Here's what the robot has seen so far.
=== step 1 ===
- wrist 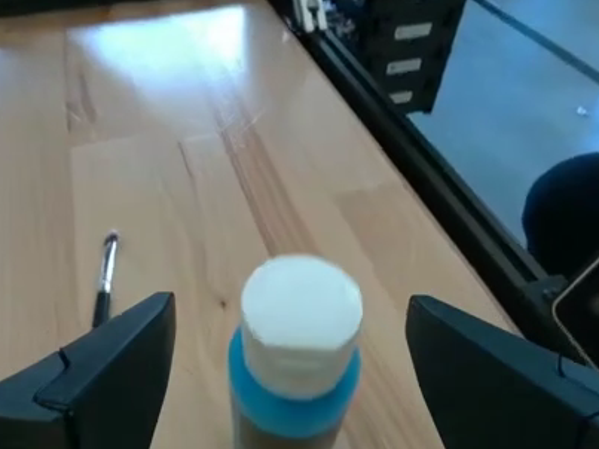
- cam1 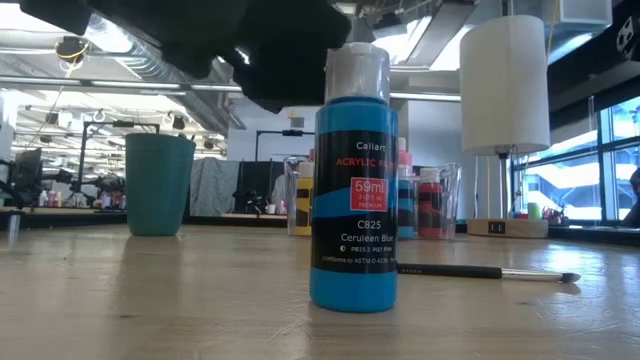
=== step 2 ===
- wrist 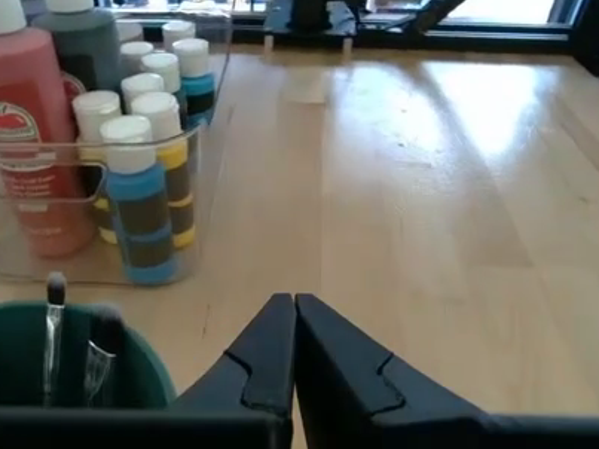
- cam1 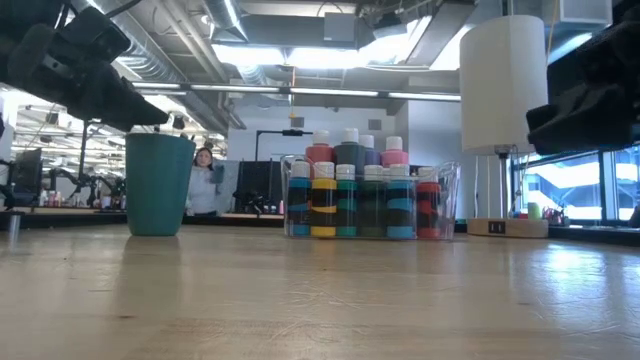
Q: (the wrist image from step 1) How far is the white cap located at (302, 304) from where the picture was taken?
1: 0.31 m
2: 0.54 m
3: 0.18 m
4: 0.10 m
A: 4
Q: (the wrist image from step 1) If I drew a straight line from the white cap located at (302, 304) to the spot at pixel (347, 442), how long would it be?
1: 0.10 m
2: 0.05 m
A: 1
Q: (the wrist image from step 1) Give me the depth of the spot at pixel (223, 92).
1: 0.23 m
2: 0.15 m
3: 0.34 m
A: 3
